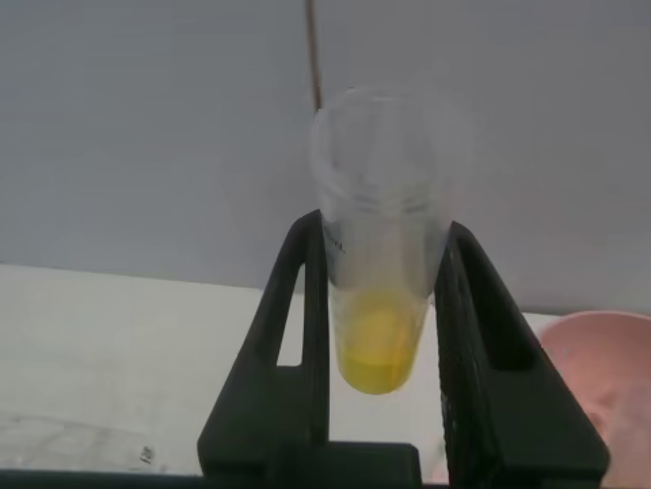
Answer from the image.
Q: How far does the camera sit from the surface at 613,57? Reply in plain English.
A: I'd say 238 mm.
Q: For the log: distance between the surface at 271,60 and the surface at 613,57? Reply in plain English.
A: 198 mm or so.
Q: Give me the range from the camera to the surface at 151,239. Reply in plain English.
A: That's 414 mm.
Q: So how far away from us is the surface at 271,60 in this picture? Reply in plain English.
A: I'd estimate 275 mm.
